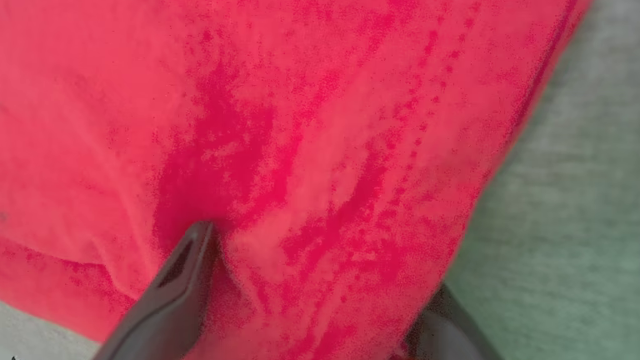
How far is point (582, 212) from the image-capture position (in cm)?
7.4

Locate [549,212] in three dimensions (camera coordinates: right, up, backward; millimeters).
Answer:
(42, -6, -76)

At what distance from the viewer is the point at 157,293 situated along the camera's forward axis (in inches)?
3.09

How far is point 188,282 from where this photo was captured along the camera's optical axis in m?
0.083

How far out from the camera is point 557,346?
78mm

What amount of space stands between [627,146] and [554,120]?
12 millimetres

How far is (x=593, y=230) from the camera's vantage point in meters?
0.073

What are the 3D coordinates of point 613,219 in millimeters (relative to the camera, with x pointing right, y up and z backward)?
(50, -7, -71)

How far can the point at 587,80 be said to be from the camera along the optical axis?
0.070 meters

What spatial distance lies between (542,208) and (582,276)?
1.4 centimetres

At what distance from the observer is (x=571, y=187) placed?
0.074 metres

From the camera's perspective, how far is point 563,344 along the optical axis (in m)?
0.077

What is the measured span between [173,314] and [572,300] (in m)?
0.075

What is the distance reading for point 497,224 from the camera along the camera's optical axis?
81mm

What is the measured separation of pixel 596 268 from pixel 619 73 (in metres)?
0.033

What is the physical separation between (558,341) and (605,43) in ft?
0.174

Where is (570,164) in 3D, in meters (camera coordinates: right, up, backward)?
(0.043, 0.003, -0.074)
